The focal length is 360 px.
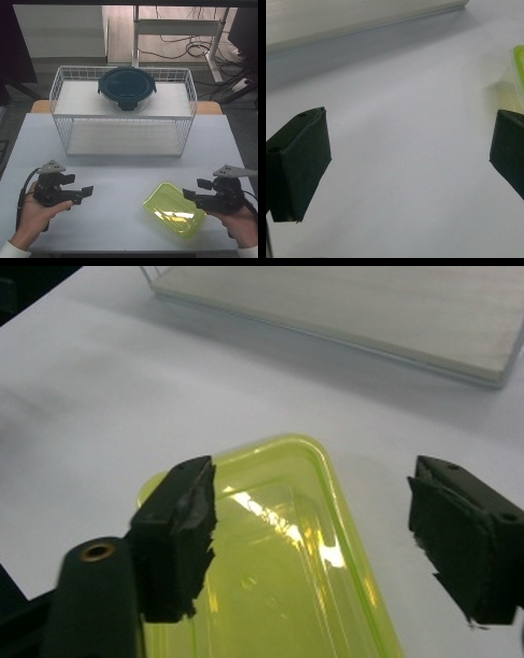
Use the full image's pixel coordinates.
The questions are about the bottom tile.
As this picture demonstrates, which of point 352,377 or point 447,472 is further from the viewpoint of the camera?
point 352,377

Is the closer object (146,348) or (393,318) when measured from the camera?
(393,318)

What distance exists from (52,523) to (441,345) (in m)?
0.329

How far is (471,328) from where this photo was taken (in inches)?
10.20

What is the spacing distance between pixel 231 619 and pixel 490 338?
263 millimetres

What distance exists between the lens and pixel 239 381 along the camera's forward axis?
1.044 feet

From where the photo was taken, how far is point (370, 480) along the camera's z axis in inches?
9.16

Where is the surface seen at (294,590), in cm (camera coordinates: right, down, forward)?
(1.9, 7.5, 20.7)

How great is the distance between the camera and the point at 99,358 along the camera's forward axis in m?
0.396

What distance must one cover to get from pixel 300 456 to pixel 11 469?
0.280m

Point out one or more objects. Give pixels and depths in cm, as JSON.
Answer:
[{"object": "container", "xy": [279, 568], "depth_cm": 21.6}]

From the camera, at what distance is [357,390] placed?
275mm

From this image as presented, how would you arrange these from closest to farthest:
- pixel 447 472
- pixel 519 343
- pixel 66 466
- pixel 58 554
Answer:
pixel 447 472, pixel 519 343, pixel 58 554, pixel 66 466

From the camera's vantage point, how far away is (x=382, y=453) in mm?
241

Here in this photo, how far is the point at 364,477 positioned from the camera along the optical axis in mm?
235

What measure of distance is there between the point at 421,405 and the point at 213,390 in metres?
0.174

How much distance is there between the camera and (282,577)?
0.213 meters

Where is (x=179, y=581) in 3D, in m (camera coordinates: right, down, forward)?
(-0.017, 0.025, 0.073)
